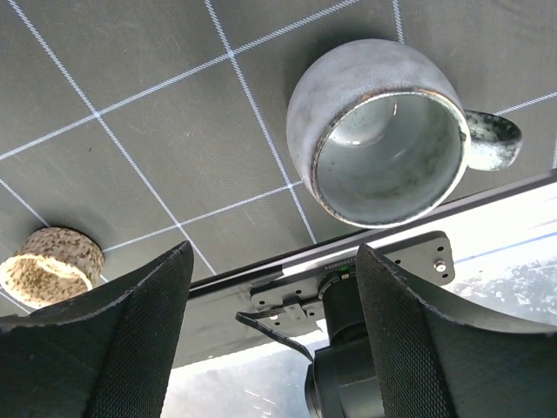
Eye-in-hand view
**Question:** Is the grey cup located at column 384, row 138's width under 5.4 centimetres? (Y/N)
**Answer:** N

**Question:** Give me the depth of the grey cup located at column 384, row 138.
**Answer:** around 9.9 inches

